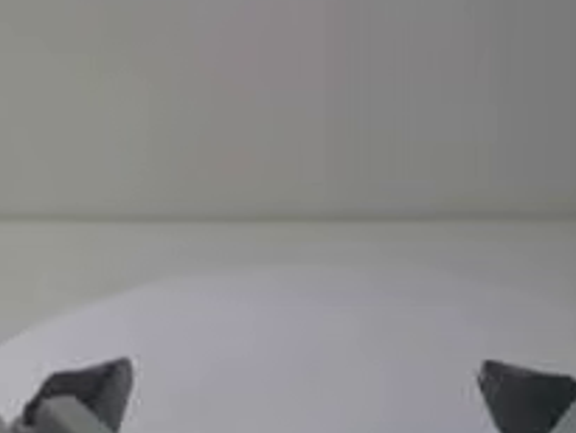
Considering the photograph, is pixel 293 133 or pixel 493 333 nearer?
pixel 493 333

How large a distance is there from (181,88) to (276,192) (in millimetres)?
101

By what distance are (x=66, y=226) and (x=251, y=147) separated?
143mm

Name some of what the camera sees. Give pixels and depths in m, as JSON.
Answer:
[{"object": "plate", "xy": [313, 330], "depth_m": 0.451}]

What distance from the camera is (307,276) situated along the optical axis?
0.476 m

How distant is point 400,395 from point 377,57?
28.5 cm

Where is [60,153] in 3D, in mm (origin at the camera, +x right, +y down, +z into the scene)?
(-160, -45, 643)

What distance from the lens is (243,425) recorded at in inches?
15.53

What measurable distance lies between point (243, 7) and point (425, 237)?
7.87 inches

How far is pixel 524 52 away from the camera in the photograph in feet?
2.075

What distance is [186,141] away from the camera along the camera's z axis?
2.115ft

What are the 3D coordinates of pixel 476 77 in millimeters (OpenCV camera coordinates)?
(130, -97, 637)

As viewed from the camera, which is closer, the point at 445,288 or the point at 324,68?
the point at 445,288

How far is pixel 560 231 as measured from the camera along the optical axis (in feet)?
2.136

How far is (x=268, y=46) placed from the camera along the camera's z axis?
62.4cm

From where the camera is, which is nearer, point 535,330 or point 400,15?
point 535,330

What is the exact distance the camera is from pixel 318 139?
64.8cm

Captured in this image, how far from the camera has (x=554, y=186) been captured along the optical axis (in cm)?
66.6
